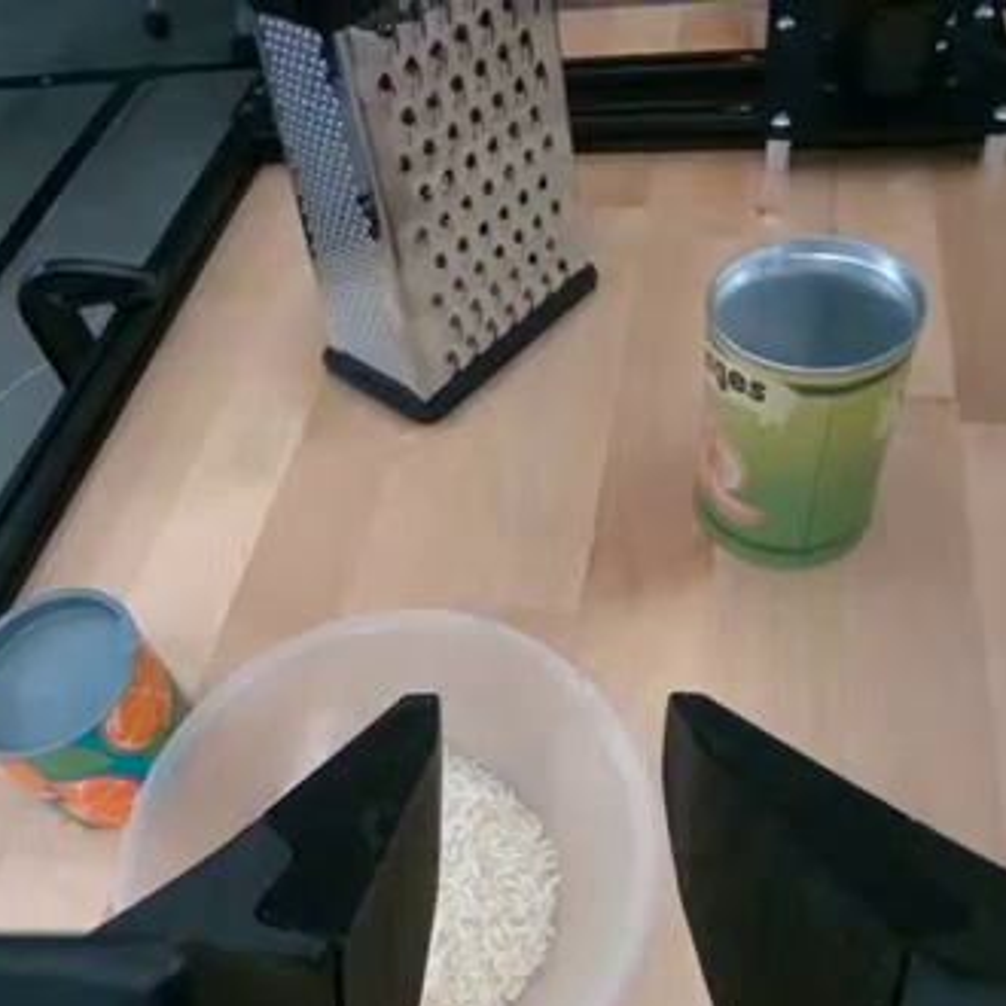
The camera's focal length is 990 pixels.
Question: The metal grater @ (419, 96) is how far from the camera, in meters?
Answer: 0.362

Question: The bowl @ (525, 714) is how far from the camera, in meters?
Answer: 0.321

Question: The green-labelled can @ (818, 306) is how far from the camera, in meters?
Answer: 0.325

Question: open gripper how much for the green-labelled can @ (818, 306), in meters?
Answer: 0.058

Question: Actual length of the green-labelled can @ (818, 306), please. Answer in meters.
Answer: 0.116

